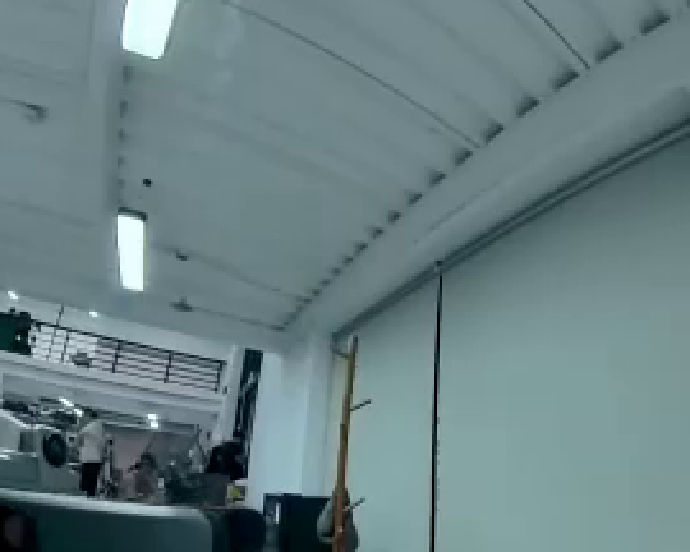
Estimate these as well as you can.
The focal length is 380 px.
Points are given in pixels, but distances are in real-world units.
Pixel (146, 182) lies at a distance from pixel (338, 42) of about 1.62 meters.
Pixel (210, 228) lies at a distance from pixel (581, 116) of about 2.60 meters.
Pixel (440, 440) lies at a distance from pixel (456, 494) of about 0.33 meters.
Along the camera's viewing axis, pixel (456, 494) is 1.69 meters out.
